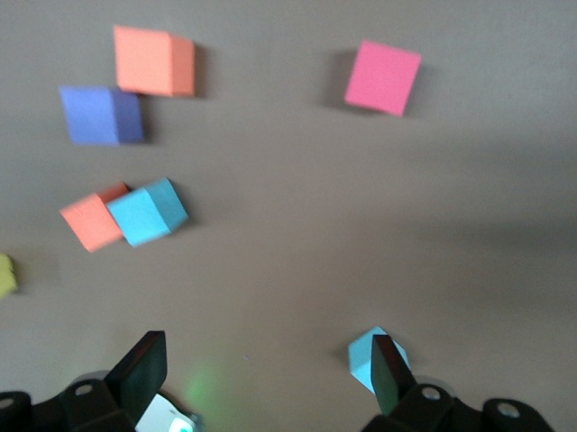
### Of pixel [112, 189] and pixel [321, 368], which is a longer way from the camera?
Pixel [321, 368] is more distant.

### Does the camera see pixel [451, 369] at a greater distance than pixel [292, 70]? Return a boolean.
true

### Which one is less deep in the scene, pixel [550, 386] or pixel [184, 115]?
I'd say pixel [184, 115].

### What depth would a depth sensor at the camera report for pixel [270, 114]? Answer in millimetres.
Roughly 434 millimetres.

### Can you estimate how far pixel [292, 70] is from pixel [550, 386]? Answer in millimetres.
roughly 601 millimetres

